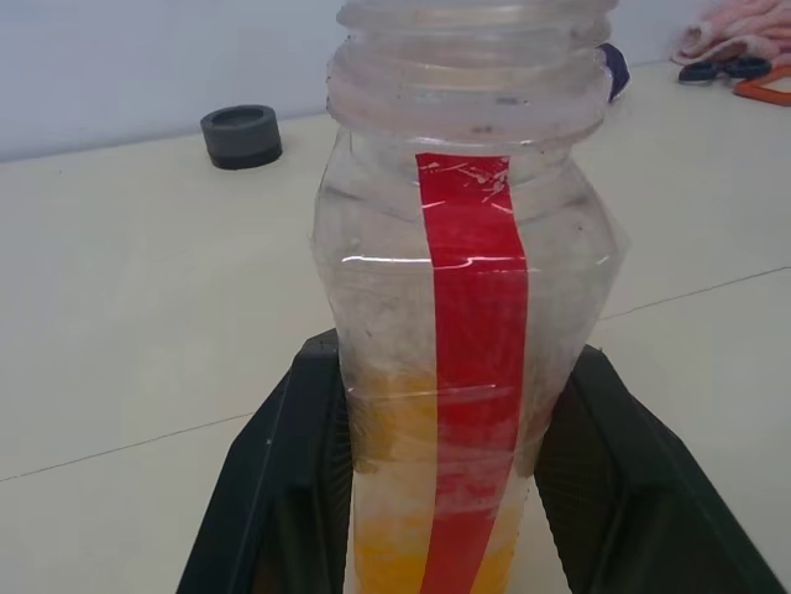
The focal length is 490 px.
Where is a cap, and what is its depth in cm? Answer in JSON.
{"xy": [240, 135], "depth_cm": 42.6}
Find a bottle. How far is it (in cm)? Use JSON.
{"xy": [467, 253], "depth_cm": 6.1}
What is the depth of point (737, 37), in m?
0.560
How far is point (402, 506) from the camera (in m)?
0.076
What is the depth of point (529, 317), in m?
0.061
